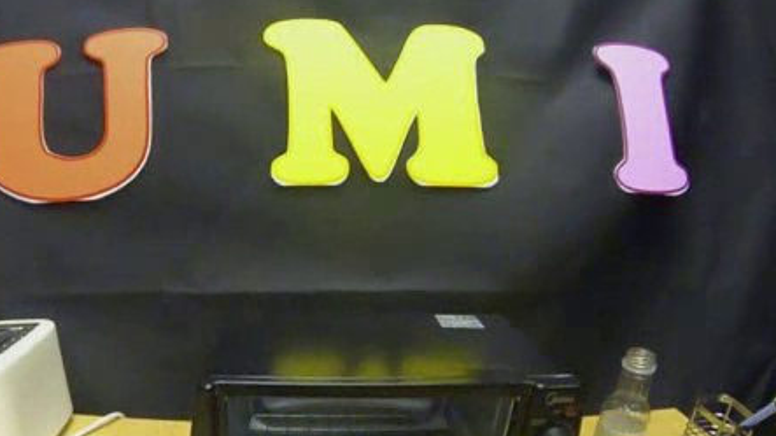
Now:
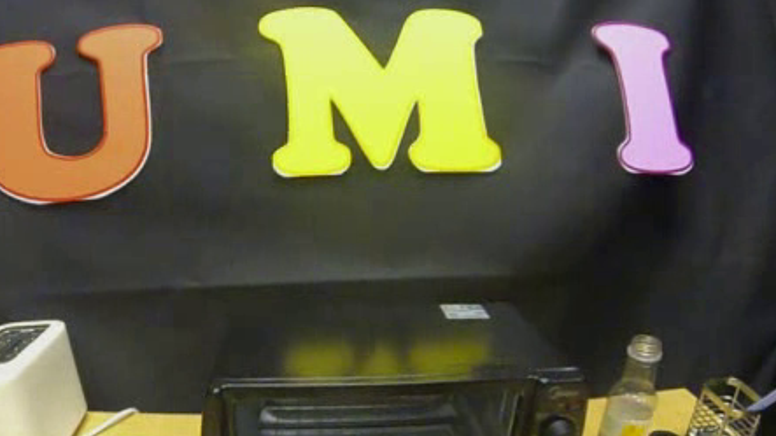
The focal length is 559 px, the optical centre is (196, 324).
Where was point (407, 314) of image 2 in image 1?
[401, 321]
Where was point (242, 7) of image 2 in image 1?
[248, 16]
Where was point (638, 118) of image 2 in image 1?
[635, 138]
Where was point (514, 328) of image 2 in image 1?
[508, 338]
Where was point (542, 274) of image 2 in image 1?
[534, 292]
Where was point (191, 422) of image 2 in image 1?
[178, 428]
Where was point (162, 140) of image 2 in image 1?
[161, 144]
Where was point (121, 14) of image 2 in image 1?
[128, 18]
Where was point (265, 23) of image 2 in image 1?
[270, 32]
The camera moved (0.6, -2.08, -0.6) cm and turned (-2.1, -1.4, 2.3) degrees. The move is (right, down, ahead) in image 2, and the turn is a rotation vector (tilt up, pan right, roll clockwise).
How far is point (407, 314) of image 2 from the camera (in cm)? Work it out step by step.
Same point in image 1: (401, 321)
Lens distortion: too large to triangulate
Estimated depth ≈ 58.0 cm
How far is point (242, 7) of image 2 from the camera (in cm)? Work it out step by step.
Same point in image 1: (248, 16)
Lens distortion: too large to triangulate
Estimated depth ≈ 66.1 cm
